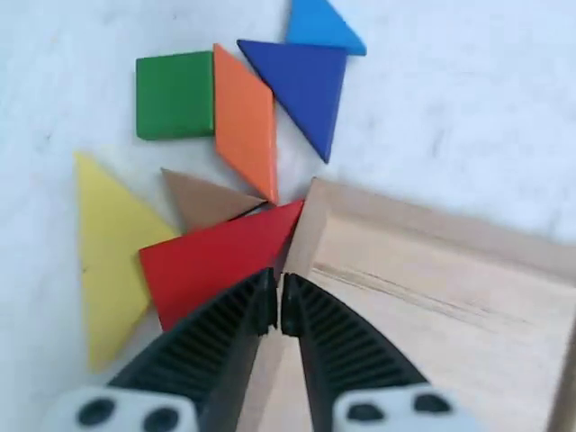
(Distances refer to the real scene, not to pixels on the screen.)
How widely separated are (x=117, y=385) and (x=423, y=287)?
10.8cm

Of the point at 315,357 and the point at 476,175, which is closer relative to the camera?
the point at 315,357

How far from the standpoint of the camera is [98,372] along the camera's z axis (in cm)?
16.4

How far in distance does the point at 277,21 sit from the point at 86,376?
0.535ft

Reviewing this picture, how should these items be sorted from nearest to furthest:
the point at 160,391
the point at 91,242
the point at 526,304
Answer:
the point at 160,391 < the point at 526,304 < the point at 91,242

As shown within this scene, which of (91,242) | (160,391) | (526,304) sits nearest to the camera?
(160,391)

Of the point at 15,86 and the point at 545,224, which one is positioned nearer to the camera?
the point at 545,224

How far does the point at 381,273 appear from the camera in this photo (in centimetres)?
15.2

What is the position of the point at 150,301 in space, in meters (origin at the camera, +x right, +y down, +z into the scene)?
(-0.059, 0.034, 0.163)

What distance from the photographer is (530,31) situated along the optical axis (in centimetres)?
15.4

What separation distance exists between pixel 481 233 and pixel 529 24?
0.269ft

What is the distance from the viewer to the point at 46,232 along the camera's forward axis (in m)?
0.17

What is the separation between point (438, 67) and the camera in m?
0.16

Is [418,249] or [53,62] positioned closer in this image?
[418,249]

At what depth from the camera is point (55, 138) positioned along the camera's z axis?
172 mm

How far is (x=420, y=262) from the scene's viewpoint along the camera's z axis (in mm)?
150

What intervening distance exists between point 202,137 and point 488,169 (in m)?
0.11

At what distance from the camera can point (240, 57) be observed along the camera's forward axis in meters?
0.17

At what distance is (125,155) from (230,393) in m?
0.11

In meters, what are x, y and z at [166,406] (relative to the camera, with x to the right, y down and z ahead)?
(-0.023, 0.033, 0.072)

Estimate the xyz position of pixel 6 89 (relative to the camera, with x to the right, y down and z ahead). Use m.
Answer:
(-0.127, -0.055, 0.176)

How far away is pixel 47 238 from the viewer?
170 millimetres

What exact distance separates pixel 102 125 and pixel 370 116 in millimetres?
111
